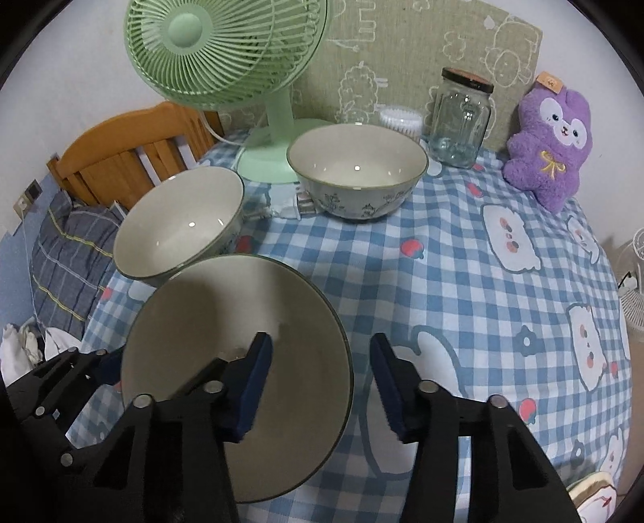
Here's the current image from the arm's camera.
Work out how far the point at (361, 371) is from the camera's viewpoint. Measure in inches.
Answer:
Roughly 6.4 inches from the viewpoint.
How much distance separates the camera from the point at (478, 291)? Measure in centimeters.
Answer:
The depth is 18.9 centimeters.
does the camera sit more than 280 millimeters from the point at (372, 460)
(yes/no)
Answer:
no
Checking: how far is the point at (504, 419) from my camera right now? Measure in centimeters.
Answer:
Around 5.0 centimeters.
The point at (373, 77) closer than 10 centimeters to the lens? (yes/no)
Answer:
no
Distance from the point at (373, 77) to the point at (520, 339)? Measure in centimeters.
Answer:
Around 39.5 centimeters, point to point.
